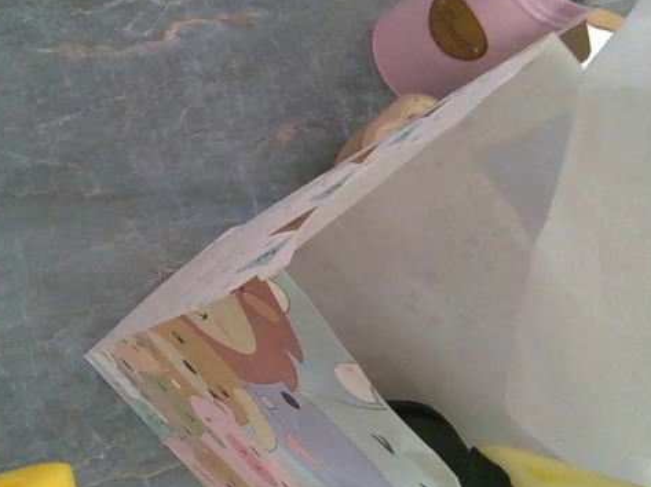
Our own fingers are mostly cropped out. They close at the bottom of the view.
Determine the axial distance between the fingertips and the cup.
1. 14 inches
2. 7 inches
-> 1.
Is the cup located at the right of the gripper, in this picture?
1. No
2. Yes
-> 2.
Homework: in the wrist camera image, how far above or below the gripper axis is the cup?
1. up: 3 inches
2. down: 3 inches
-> 1.
